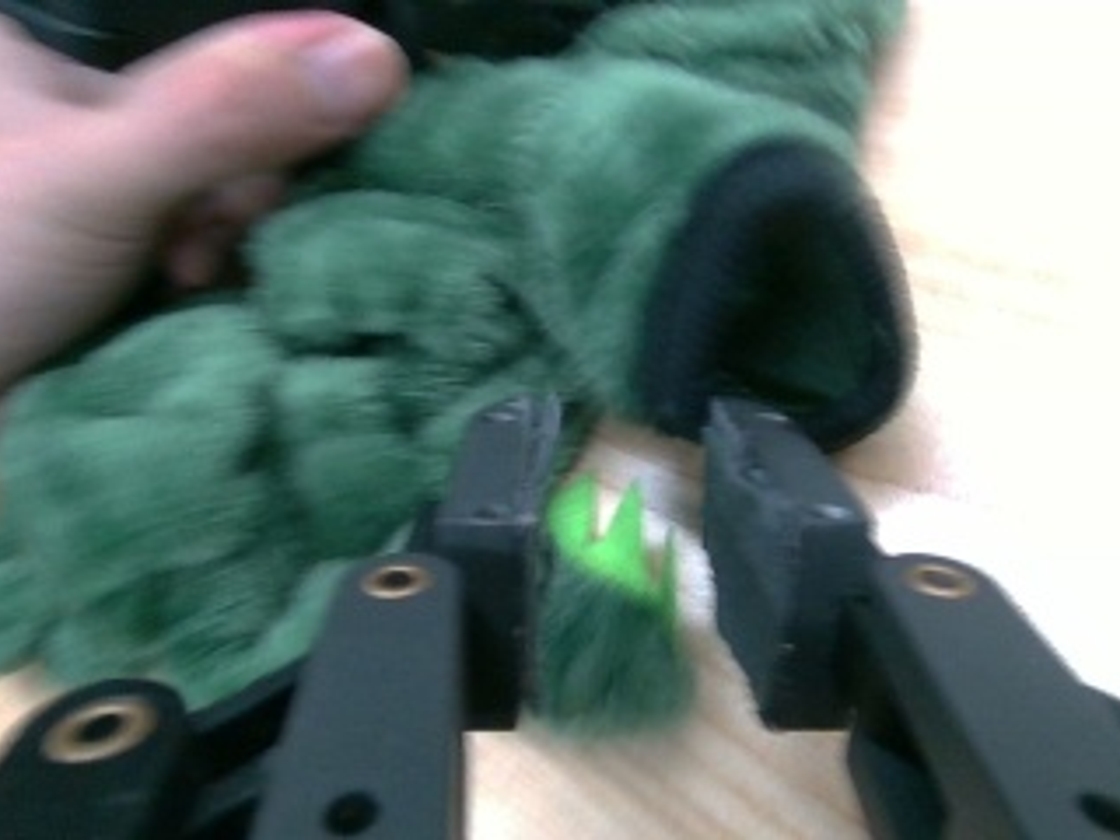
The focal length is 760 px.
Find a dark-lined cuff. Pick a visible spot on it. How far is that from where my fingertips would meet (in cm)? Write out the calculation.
Where the fingertips would meet: at (622, 463), depth ≈ 11.2 cm
Dark-lined cuff: at (775, 306), depth ≈ 10.2 cm
Forward = object depth - fingertip depth = 10.2 - 11.2 = -1.0 cm
Right of the fingertips ≈ 2.0 cm
Down from the fingertips ≈ -2.2 cm
Total distance = sqrt(forward^2 + right^2 + down^2) = sqrt((-1.0)^2 + 2.0^2 + (-2.2)^2) = 3.1 cm
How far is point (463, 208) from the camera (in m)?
0.116
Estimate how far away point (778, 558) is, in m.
0.070
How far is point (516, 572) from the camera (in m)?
0.072
